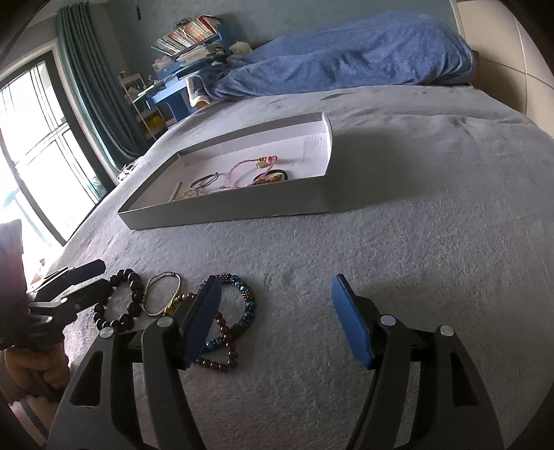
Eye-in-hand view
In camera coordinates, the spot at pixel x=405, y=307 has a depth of 10.1 cm.
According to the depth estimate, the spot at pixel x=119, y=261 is 23.0 cm from the camera.
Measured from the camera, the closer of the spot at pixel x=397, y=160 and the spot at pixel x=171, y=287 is the spot at pixel x=171, y=287.
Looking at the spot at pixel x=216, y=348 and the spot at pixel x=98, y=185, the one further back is the spot at pixel x=98, y=185.
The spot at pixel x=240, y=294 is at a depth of 14.6 cm.
